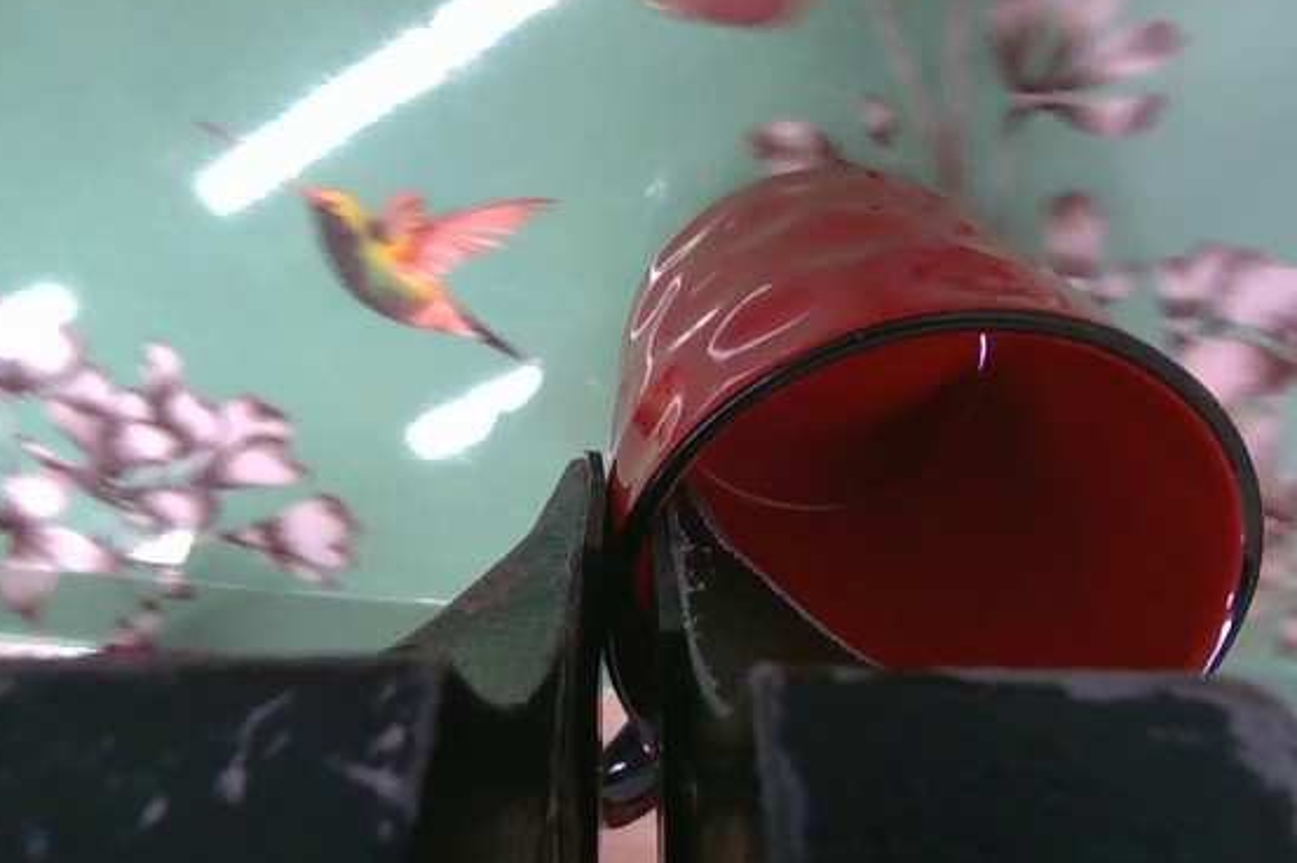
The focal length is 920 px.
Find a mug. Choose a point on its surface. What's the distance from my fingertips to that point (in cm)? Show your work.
Where the fingertips would meet: at (635, 480), depth ≈ 14.9 cm
Mug: at (965, 470), depth ≈ 18.9 cm
Ahead = object depth - fingertip depth = 18.9 - 14.9 = 4.0 cm
Right of the fingertips ≈ 6.7 cm
Down from the fingertips ≈ 0.4 cm
Straight-line distance = sqrt(ahead^2 + right^2 + down^2) = sqrt(4.0^2 + 6.7^2 + 0.4^2) = 7.8 cm
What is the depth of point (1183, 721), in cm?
3.3
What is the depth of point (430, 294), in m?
0.211
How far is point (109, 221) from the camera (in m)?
0.205
